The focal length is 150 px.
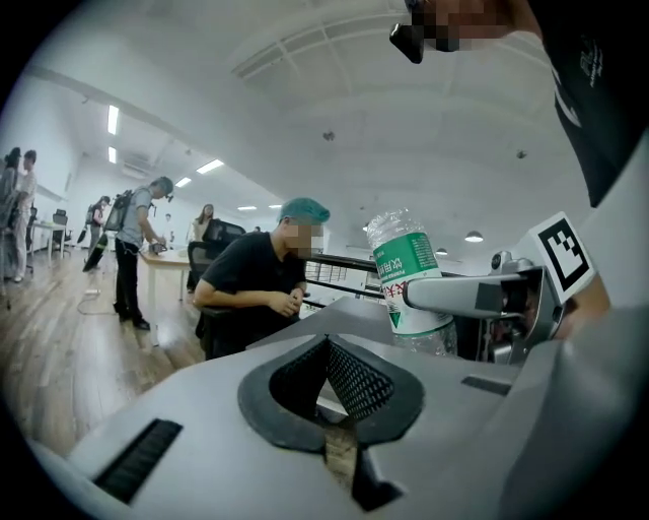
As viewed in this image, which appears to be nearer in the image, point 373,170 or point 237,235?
point 237,235

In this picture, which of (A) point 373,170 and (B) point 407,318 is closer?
(B) point 407,318

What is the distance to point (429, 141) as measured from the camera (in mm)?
2321

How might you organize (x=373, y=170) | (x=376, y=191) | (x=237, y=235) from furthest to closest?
1. (x=376, y=191)
2. (x=373, y=170)
3. (x=237, y=235)

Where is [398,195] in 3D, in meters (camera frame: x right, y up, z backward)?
(2.223, 1.987, -4.289)

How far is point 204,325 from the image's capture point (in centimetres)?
50.5

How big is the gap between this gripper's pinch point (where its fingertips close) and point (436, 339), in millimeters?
93

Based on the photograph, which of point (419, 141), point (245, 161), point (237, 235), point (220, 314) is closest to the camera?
point (220, 314)

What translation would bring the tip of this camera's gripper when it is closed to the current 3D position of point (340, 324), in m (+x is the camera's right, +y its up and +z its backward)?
(0.042, -0.175, -0.407)

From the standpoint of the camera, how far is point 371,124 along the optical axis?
2.313 m

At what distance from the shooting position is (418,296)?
115 millimetres

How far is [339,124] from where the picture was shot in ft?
7.918

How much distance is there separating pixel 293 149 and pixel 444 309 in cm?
358.6

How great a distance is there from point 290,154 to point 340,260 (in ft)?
9.231

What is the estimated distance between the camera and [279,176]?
2777mm

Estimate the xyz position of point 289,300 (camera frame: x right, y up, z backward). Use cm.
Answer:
(-15.4, -17.1, -63.0)

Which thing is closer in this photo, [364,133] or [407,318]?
[407,318]

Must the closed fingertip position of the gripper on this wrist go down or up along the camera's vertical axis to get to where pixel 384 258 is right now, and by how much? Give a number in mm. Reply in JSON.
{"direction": "up", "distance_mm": 55}

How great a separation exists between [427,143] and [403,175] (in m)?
1.105

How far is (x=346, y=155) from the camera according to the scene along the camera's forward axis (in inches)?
126.78

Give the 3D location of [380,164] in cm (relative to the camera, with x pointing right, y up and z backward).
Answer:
(133.8, 233.9, -328.1)

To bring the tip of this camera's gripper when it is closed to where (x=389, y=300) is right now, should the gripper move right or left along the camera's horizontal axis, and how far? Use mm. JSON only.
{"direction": "right", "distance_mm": 57}

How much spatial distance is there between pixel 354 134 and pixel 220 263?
346.2 cm

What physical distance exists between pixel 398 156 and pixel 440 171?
46.18 inches

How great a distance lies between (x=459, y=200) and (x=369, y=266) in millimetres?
4835

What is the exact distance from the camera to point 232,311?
49.1 centimetres

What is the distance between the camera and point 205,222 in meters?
2.270
